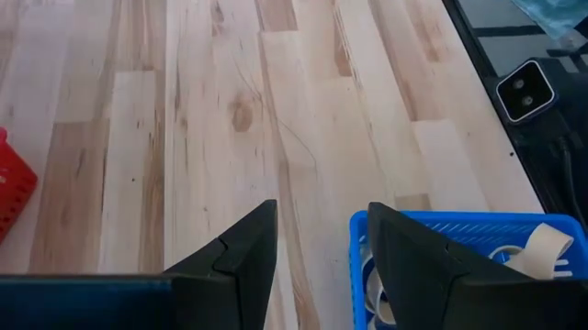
> State whether the blue basket at (484, 230) appears left or right of the gripper.
Right
> How much more forward travel do the fingers need to be level with the red basket at (16, 175)?
0.087 m
> State whether the red basket at (16, 175) appears left or right of the gripper.
Left
> Report the blue basket at (484, 230)'s offset above or below the gripper's aim line in the end effector's frame.
Down 0.051 m
